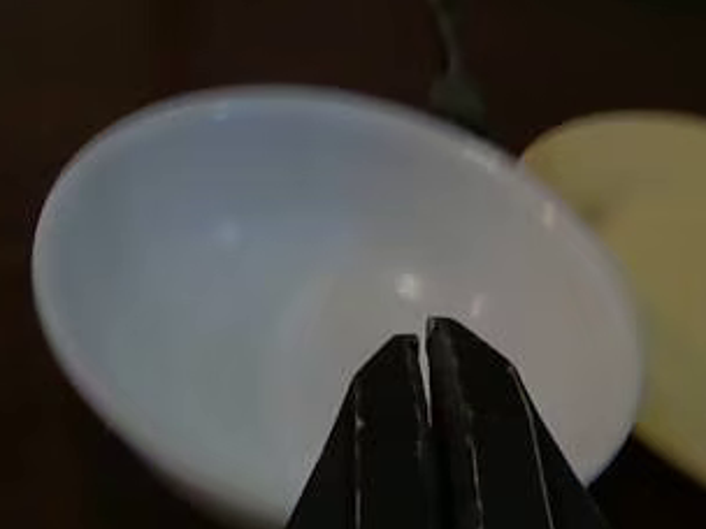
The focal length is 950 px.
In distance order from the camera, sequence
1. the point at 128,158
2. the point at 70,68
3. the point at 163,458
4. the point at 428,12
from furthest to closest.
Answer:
1. the point at 428,12
2. the point at 70,68
3. the point at 128,158
4. the point at 163,458

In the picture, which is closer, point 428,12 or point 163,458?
point 163,458

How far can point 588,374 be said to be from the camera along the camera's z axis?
24.8 centimetres

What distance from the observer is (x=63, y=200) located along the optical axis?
0.226 metres

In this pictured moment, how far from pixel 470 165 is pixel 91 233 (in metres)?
0.111

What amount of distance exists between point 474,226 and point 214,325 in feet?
0.266

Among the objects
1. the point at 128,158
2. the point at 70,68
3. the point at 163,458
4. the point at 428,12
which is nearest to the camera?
the point at 163,458

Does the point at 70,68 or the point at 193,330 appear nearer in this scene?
the point at 193,330

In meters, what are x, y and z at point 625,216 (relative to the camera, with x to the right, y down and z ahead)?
(0.101, -0.018, 0.353)

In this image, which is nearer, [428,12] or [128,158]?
[128,158]

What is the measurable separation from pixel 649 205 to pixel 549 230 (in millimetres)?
109

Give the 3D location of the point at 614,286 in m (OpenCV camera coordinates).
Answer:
(0.071, 0.006, 0.258)

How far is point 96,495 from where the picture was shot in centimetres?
22.2

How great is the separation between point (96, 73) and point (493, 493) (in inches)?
12.24

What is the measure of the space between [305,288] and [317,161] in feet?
0.123

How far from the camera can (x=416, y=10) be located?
1.487ft

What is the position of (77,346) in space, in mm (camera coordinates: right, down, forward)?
(-59, 18, 204)

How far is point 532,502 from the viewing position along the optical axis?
0.253 ft

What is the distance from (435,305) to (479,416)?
19.3 centimetres

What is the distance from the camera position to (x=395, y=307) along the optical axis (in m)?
0.276

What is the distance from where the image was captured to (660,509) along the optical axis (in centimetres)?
25.7

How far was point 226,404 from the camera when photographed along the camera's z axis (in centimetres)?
24.0

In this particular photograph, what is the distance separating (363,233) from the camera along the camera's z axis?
0.281 meters
